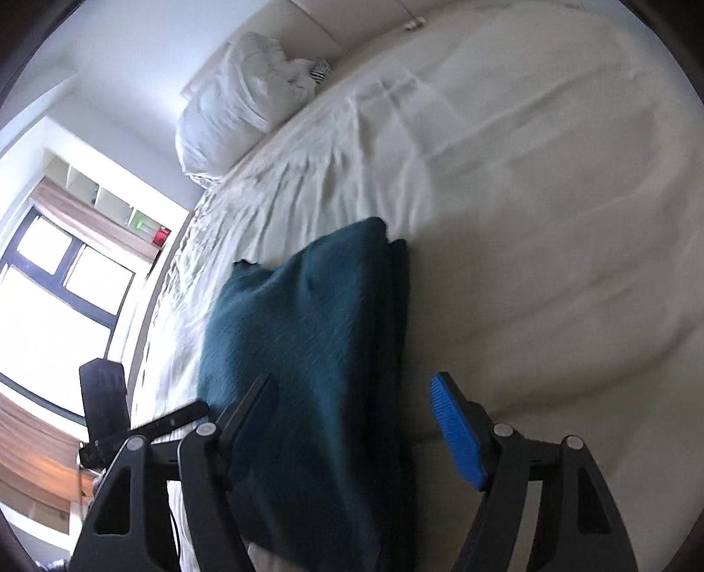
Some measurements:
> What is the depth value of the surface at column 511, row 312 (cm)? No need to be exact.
approx. 14cm
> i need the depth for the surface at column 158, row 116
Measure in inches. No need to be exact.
approx. 51in
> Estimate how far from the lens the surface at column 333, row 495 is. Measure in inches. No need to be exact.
approx. 5in
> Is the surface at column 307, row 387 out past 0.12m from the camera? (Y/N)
Y
